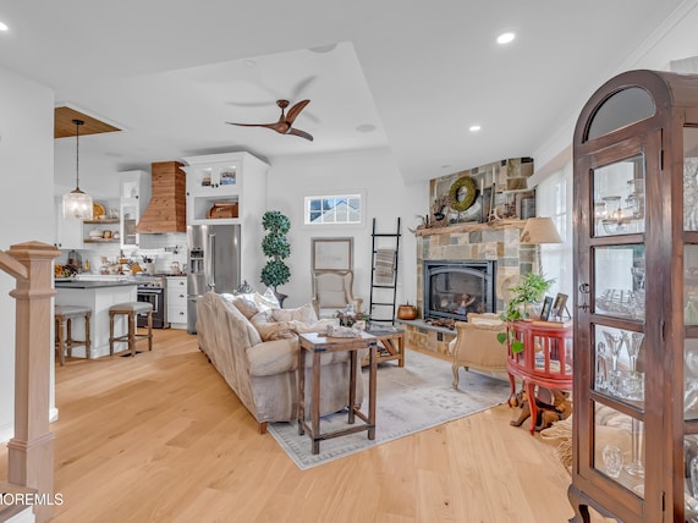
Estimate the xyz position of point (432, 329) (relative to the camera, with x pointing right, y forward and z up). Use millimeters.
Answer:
(1130, 5243, -928)

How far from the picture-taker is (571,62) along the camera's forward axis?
8.43ft

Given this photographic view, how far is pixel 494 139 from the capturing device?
13.5 ft

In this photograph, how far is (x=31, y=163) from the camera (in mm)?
2647

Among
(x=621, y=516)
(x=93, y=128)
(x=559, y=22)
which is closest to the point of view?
(x=621, y=516)

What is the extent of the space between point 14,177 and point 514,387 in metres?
4.14

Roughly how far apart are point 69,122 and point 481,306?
563 cm

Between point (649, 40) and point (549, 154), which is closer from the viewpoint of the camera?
point (649, 40)

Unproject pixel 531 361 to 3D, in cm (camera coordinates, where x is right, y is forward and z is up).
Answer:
(128, 274, -70)

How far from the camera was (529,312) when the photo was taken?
292cm

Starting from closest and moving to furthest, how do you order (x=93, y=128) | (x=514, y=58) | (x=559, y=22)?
(x=559, y=22) → (x=514, y=58) → (x=93, y=128)

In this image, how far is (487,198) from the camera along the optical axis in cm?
516

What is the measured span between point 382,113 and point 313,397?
97.0 inches

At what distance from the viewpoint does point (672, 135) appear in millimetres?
1264

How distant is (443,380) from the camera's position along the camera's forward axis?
3.94m

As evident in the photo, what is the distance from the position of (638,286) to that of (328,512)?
1683mm

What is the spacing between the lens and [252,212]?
619cm

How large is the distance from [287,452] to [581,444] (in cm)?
164

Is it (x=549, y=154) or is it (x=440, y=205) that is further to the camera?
(x=440, y=205)

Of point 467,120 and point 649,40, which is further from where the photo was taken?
point 467,120

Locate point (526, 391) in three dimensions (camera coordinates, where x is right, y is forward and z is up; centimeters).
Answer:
(132, 289, -97)

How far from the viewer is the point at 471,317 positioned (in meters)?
4.27

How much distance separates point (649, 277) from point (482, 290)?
3.98m
